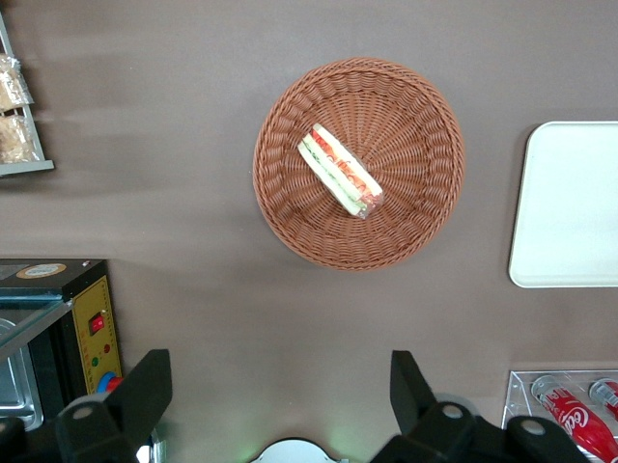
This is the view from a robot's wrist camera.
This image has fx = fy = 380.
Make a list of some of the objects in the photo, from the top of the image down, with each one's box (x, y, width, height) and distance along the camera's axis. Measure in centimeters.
1. gray metal rack: [0, 13, 54, 164]; 52.2 cm
2. round wicker basket: [253, 58, 211, 213]; 54.5 cm
3. plastic wrapped bread: [0, 116, 41, 48]; 52.5 cm
4. white rectangular tray: [510, 122, 108, 165]; 60.1 cm
5. plastic wrapped bread: [297, 123, 86, 96]; 48.4 cm
6. black yellow toaster machine: [0, 259, 122, 171]; 50.6 cm
7. white rectangular tray: [502, 369, 116, 93]; 68.7 cm
8. red cola bottle: [531, 375, 87, 88]; 55.7 cm

